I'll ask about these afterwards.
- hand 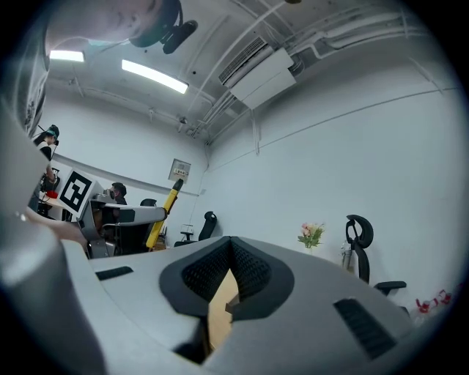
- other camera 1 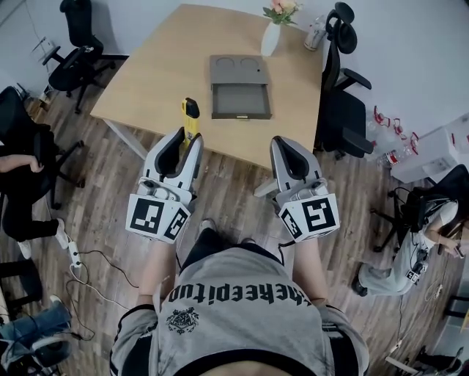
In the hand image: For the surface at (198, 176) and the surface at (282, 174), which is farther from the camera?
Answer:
the surface at (198, 176)
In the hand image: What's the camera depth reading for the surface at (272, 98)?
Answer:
5.5 feet
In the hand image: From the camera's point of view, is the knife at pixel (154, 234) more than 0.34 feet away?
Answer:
yep
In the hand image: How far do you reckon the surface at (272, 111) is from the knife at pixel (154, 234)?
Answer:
6.9 feet
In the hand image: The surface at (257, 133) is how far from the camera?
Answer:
5.7 feet
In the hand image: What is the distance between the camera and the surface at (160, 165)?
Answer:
7.6 feet
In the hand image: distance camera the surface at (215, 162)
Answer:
8.8 feet
